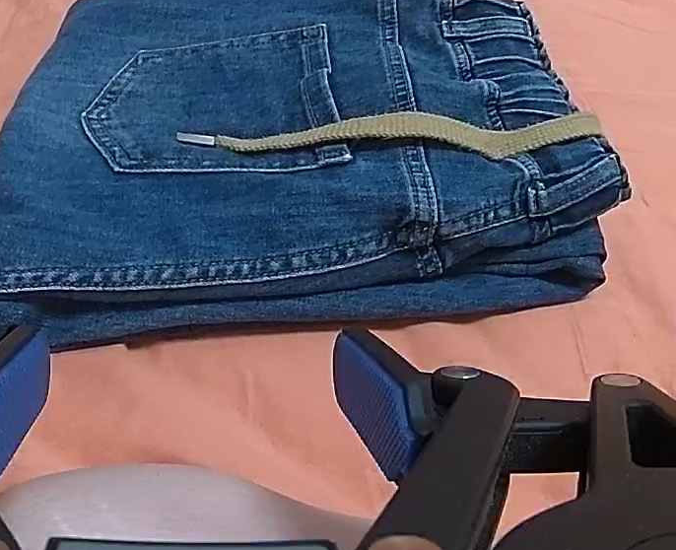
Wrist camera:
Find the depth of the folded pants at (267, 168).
32.8 cm
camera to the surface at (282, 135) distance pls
34.2 cm
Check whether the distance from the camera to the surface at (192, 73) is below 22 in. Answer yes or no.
yes
